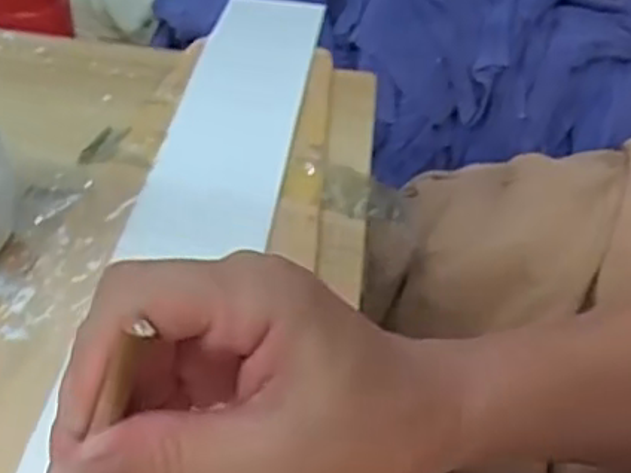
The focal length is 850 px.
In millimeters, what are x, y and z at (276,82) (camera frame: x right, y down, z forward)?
(-29, -113, 622)

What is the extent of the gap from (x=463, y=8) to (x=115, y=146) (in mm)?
758

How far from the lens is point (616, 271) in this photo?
52.7 cm

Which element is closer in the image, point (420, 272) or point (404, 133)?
point (420, 272)

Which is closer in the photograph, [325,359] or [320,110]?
[325,359]

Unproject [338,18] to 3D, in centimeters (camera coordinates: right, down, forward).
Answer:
(3.0, -29.3, 114.8)

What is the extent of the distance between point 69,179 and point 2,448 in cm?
18.4

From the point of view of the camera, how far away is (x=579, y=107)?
117.9cm

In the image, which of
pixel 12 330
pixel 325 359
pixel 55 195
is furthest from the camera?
pixel 55 195

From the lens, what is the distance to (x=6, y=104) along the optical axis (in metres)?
0.519

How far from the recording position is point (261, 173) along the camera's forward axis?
0.532 metres

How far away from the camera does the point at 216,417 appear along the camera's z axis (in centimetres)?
21.8

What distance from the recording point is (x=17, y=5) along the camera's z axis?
3.866 feet

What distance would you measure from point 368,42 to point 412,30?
0.198 ft

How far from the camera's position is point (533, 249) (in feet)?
1.903

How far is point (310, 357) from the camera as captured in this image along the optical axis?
21.9 cm

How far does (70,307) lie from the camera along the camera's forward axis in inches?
16.20

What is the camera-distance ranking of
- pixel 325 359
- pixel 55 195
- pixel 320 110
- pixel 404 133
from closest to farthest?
pixel 325 359
pixel 55 195
pixel 320 110
pixel 404 133

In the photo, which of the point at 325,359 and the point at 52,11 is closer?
the point at 325,359

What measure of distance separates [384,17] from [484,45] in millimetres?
140

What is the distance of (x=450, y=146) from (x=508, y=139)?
3.31 inches

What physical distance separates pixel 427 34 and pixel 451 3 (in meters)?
0.058

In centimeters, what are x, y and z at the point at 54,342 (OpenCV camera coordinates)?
(-12.5, 5.1, 39.5)
